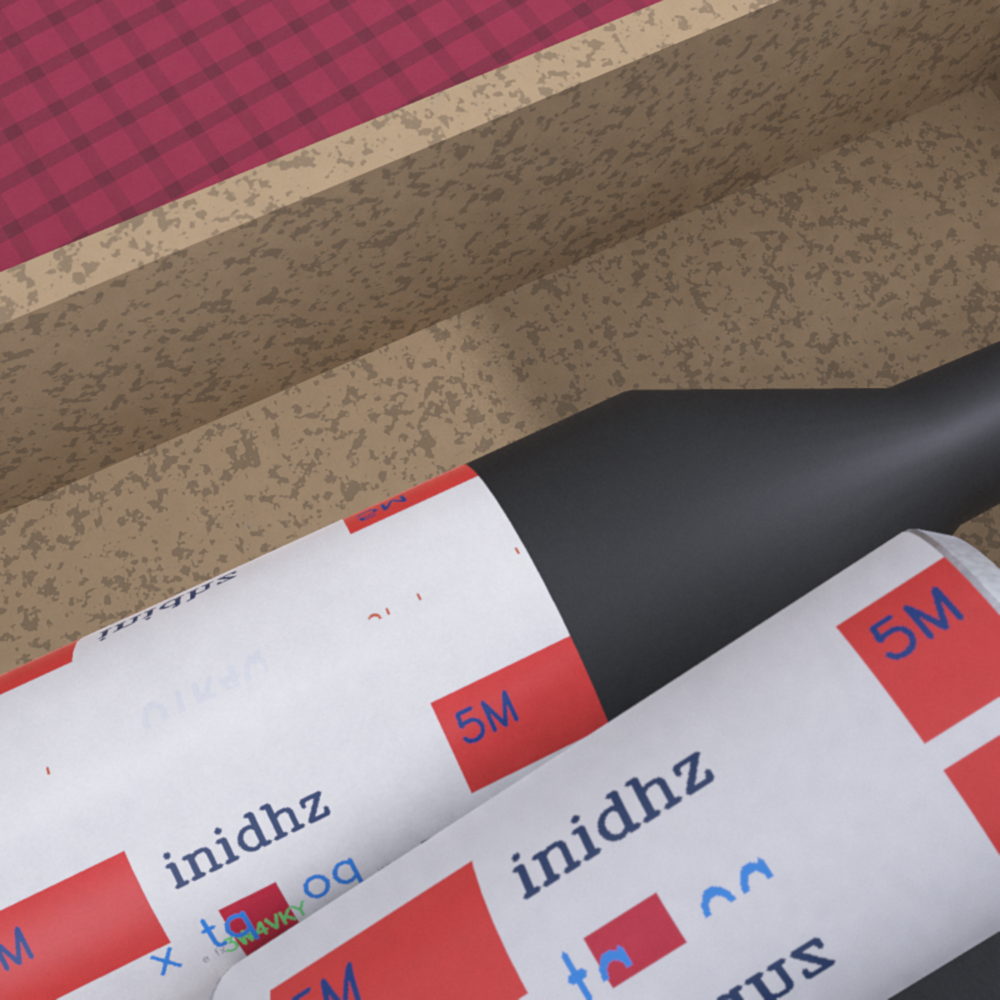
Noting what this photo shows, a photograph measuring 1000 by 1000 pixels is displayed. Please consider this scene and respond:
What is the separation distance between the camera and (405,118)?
0.799 feet

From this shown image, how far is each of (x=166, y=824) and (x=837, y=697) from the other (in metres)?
0.107

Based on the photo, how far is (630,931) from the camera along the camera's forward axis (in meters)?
0.159

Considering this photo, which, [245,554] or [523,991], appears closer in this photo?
[523,991]

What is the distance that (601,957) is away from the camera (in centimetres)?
15.9

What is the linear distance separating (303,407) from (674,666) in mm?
132

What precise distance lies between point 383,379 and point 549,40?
0.370ft

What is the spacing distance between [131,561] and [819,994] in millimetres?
189

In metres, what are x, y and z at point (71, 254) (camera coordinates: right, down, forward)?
(-0.082, -0.047, 0.234)

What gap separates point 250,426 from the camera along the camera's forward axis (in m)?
0.300

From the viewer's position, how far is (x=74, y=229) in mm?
323

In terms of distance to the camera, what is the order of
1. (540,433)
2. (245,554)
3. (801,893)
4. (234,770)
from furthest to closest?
1. (245,554)
2. (540,433)
3. (234,770)
4. (801,893)

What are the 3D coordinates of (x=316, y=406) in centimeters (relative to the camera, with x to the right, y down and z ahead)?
(-4.5, -2.3, 30.2)

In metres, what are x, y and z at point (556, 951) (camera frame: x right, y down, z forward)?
(0.007, 0.059, 0.161)

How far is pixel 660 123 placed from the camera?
0.896ft

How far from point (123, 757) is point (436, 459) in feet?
0.392

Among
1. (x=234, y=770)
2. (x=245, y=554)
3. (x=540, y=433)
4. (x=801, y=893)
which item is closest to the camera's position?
(x=801, y=893)

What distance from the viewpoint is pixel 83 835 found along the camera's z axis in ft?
0.640

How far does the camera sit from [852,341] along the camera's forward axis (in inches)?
12.04

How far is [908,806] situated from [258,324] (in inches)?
6.87

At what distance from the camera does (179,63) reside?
0.340 m

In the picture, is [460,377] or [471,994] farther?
[460,377]
